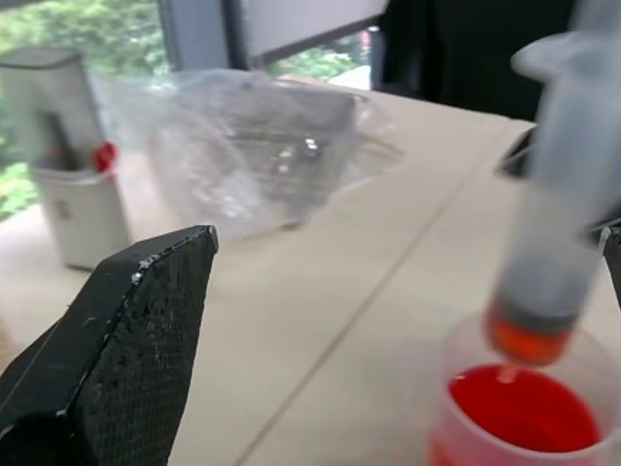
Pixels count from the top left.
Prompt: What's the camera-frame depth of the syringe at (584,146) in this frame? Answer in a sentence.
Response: In camera coordinates, the syringe at (584,146) has a depth of 16.1 centimeters.

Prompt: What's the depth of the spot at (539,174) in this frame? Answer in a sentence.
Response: In camera coordinates, the spot at (539,174) has a depth of 18.3 centimeters.

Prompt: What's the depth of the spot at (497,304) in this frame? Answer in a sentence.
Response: In camera coordinates, the spot at (497,304) has a depth of 22.5 centimeters.

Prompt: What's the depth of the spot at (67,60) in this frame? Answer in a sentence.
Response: In camera coordinates, the spot at (67,60) has a depth of 40.9 centimeters.

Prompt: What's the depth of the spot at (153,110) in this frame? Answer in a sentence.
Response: In camera coordinates, the spot at (153,110) has a depth of 45.2 centimeters.

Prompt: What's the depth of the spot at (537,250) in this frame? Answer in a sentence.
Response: In camera coordinates, the spot at (537,250) has a depth of 19.5 centimeters.

